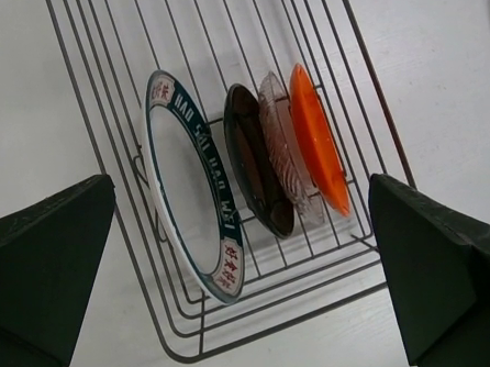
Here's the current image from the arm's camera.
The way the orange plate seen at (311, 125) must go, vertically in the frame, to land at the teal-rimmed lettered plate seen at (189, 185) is down.
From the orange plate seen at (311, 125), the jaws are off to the left as seen in the photo.
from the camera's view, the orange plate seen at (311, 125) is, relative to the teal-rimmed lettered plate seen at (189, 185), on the right.
